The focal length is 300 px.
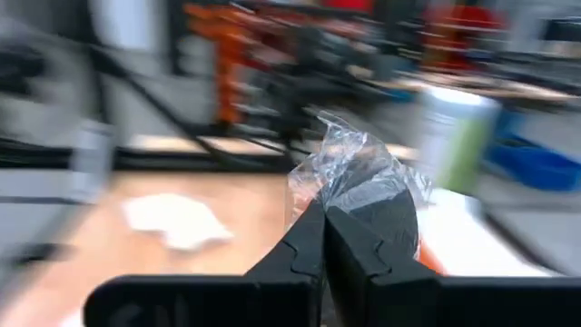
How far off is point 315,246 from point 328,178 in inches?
2.24

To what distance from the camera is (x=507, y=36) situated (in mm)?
4205

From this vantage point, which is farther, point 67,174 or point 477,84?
point 477,84

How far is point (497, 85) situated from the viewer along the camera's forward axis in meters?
2.345

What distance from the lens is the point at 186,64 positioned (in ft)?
8.137

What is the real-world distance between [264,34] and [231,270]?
1945mm

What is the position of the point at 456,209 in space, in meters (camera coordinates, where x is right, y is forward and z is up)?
(0.268, 0.478, -0.073)

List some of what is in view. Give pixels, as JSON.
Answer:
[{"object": "dark round clear-wrapped packet", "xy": [369, 202]}]

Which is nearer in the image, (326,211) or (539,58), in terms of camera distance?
(326,211)

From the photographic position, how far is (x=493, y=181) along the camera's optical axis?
8.353 feet

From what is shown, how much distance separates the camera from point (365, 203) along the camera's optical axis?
0.400ft

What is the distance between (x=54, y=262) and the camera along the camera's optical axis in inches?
15.15

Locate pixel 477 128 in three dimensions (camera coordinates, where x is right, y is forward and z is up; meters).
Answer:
(0.339, 0.533, 0.066)

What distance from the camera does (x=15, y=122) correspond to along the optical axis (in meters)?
0.538

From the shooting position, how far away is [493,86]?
7.619ft

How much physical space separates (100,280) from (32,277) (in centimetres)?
8.2

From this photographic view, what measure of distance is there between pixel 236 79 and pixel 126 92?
1.844 meters

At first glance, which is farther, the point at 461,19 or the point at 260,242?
the point at 461,19
